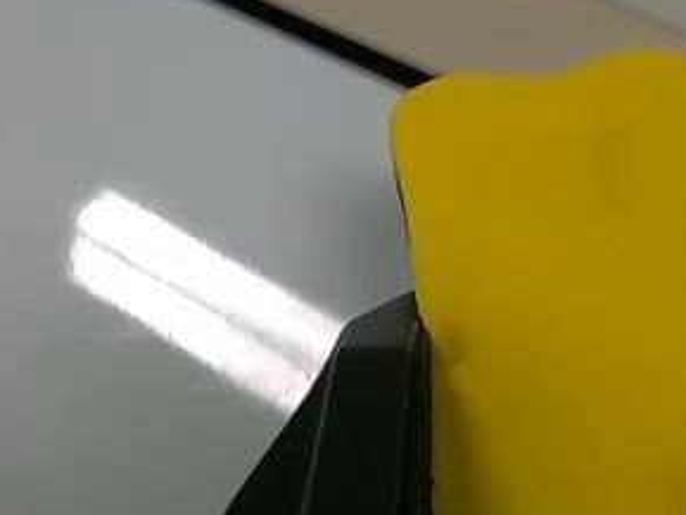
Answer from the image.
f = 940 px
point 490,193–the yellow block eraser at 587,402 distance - 25 mm.
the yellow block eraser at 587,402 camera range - 82 mm.
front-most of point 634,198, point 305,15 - Point 634,198.
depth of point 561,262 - 89 mm.
